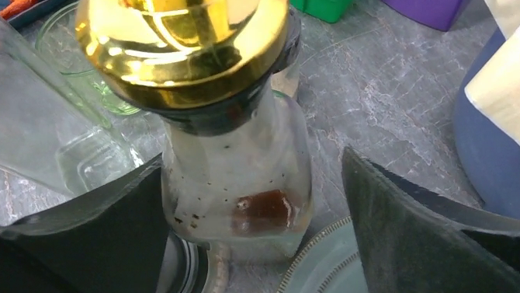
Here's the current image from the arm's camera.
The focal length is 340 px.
**State whether the gold-capped bottle appears left or right of the gripper.**
left

**Left or right: which way must the jaws travel to line up with the plate at <325, 277>?**
right

